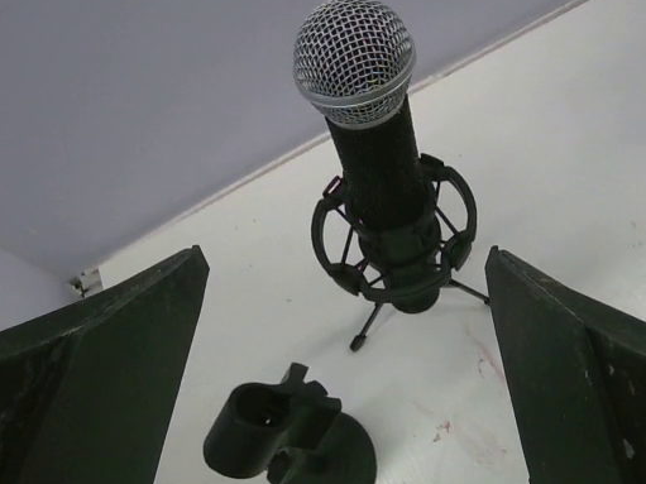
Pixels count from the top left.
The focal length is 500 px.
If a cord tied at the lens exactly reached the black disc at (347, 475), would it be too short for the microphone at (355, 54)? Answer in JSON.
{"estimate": "no"}

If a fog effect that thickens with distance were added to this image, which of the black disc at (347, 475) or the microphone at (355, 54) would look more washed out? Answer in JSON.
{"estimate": "the black disc"}

